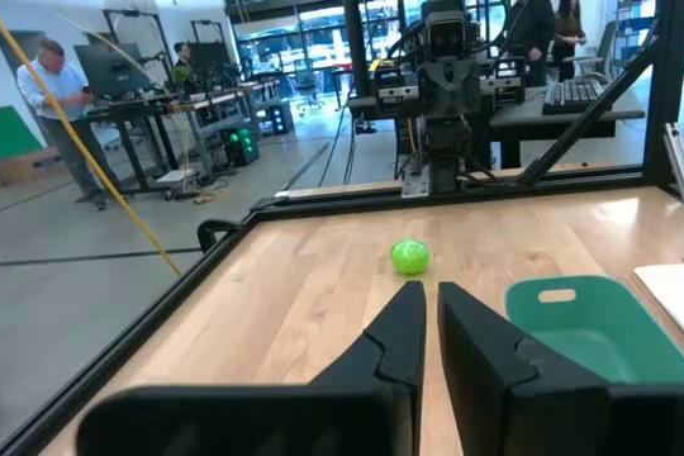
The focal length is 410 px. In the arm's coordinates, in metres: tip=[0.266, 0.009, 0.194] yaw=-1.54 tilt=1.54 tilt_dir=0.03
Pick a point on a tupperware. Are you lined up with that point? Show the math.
Tupperware: pixel (595, 327)
Going straight down, the gripper lands: below the image
Offset right in the image ≈ 0.151 m
Offset up in the image ≈ 0.223 m
Image right, in the arm's axes = (cos(yaw), sin(yaw)) = (cos(-1.54), sin(-1.54)) = (0.031, -1.000)
Image up, in the arm's axes = (-sin(yaw), cos(yaw)) = (1.000, 0.031)
Move = offset right * image right + offset up * image up = 0.151 * (0.031, -1.000) + 0.223 * (1.000, 0.031) = (0.228, -0.144) m
Goal = tip + move = (0.266, 0.009) + (0.228, -0.144) = (0.494, -0.135) m
Length of the move = sqrt(0.228^2 + (-0.144)^2) = 0.270 m
Lined up (within 0.02 m)? 0.270 >= 0.02, so no
